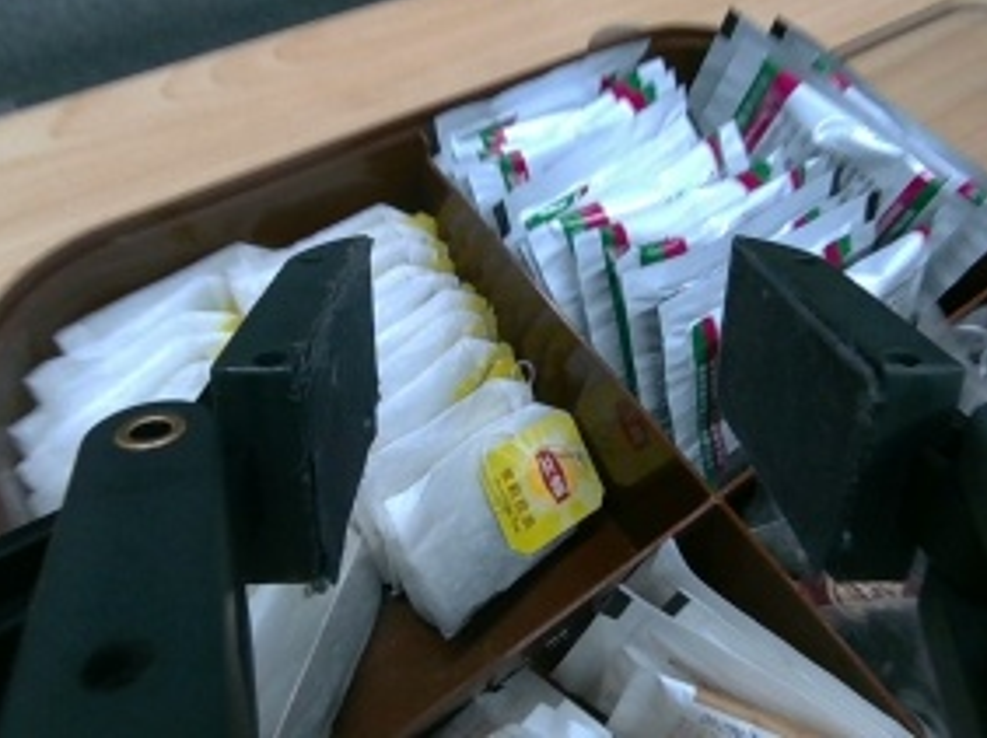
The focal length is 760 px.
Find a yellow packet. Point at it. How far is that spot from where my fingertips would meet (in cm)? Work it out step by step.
Where the fingertips would meet: at (566, 362), depth ≈ 11.2 cm
Yellow packet: at (540, 484), depth ≈ 19.2 cm
Forward = object depth - fingertip depth = 19.2 - 11.2 = 8.0 cm
Right of the fingertips ≈ 0.1 cm
Down from the fingertips ≈ 3.6 cm
Straight-line distance = sqrt(forward^2 + right^2 + down^2) = sqrt(8.0^2 + 0.1^2 + 3.6^2) = 8.8 cm
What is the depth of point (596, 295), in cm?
20.1
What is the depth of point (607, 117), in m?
0.224
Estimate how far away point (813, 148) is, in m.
0.222
